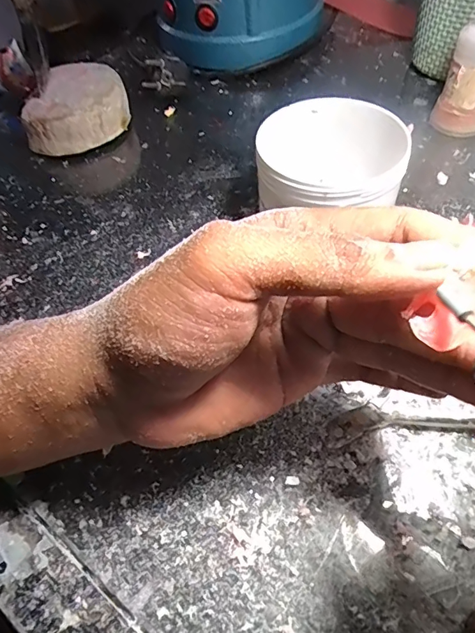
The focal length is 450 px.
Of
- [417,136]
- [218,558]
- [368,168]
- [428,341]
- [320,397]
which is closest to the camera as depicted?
[428,341]

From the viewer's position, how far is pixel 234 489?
8.48 inches

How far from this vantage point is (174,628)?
0.607ft

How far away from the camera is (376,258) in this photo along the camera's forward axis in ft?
0.423

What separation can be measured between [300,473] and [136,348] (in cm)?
12.0

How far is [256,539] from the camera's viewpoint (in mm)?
201

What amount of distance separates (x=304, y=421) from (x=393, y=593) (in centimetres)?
8.1

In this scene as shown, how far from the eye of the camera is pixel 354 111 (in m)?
0.294

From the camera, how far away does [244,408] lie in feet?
0.577

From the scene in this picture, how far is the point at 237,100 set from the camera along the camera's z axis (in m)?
0.424

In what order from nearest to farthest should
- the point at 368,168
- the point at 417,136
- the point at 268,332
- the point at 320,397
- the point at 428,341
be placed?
the point at 428,341 → the point at 268,332 → the point at 320,397 → the point at 368,168 → the point at 417,136

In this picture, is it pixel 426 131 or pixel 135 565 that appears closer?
pixel 135 565

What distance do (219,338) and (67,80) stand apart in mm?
355

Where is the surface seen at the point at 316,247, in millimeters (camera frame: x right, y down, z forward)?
(22, -19, 128)

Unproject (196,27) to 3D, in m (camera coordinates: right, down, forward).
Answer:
(-0.038, -0.271, 0.425)

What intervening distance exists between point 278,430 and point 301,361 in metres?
0.063

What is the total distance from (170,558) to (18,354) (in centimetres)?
11.2

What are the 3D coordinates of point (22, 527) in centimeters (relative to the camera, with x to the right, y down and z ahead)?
(-10.2, 10.0, 21.6)

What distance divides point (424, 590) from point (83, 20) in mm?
986

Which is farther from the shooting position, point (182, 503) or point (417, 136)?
point (417, 136)

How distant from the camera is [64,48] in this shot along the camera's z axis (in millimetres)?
790

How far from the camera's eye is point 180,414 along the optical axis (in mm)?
163

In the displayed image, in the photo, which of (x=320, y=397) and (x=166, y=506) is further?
(x=320, y=397)
